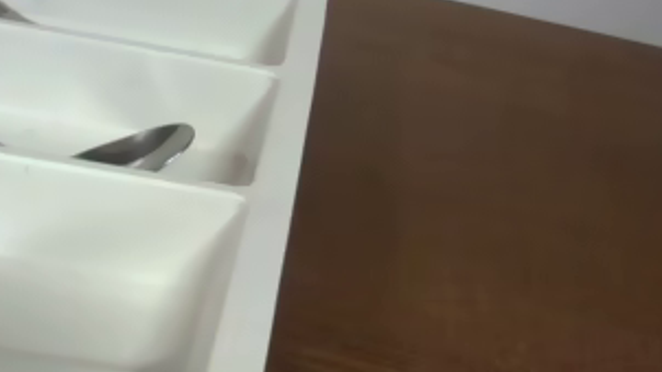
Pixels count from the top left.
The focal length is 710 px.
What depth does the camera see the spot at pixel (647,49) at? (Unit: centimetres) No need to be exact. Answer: 59 centimetres.
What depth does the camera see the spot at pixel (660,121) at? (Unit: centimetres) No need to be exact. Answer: 50 centimetres.
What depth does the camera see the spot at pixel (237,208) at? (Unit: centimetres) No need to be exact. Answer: 28 centimetres.
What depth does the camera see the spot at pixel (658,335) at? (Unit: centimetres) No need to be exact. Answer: 34 centimetres.
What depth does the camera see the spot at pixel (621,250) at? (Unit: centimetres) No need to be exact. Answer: 38 centimetres.
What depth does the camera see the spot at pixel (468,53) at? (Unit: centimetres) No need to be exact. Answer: 53 centimetres.
